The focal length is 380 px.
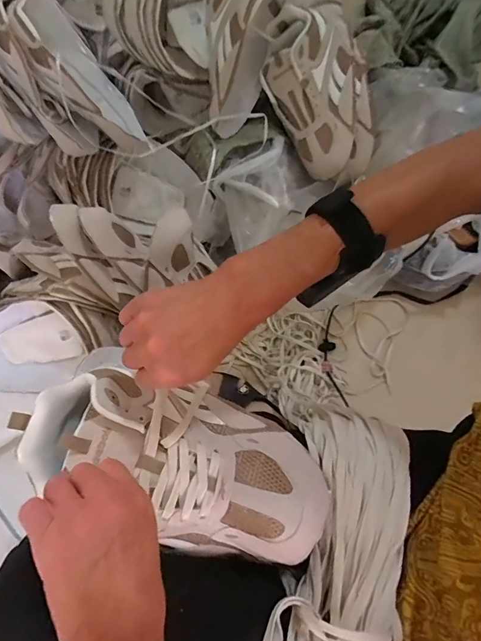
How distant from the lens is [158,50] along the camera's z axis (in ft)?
2.008

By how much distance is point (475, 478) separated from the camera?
0.321 m

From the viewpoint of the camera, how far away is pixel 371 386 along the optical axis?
0.747 m

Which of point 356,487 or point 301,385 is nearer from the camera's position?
point 356,487

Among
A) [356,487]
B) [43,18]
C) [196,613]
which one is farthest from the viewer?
[43,18]

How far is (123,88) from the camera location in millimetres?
688

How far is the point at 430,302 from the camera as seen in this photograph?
0.807 metres

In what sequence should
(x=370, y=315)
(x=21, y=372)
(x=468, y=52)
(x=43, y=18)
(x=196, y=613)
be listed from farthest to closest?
1. (x=468, y=52)
2. (x=370, y=315)
3. (x=21, y=372)
4. (x=43, y=18)
5. (x=196, y=613)

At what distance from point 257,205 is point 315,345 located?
29.0cm

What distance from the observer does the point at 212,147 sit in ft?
2.176

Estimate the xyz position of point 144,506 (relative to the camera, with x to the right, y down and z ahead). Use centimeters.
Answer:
(-6.2, 12.0, 24.3)

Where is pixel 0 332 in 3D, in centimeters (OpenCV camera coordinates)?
(-43.9, 2.1, 67.3)

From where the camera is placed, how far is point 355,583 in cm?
30.3

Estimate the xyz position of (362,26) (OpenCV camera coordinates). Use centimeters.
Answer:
(25.0, -60.6, 77.6)

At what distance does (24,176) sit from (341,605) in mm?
842

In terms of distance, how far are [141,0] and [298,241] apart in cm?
56.0

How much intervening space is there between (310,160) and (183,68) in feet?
0.909

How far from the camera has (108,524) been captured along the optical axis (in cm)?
22.4

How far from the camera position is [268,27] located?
2.049 ft

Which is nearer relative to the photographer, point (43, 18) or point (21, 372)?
point (43, 18)

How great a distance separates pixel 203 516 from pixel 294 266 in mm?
214

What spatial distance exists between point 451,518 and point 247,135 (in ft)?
2.054

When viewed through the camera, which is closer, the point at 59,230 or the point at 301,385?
the point at 59,230
